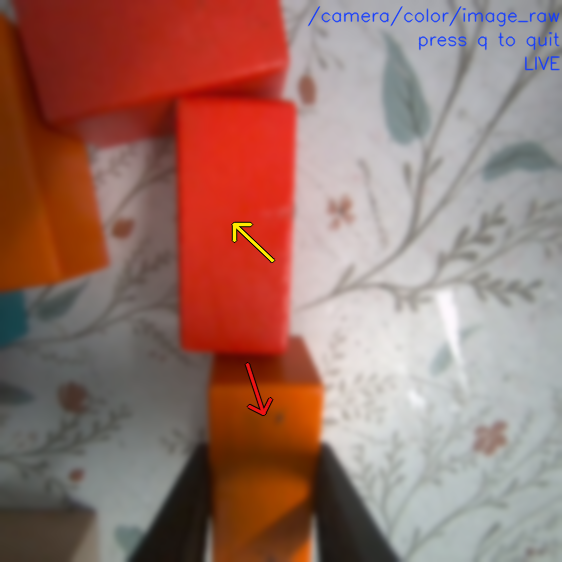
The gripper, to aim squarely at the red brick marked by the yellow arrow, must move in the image up.
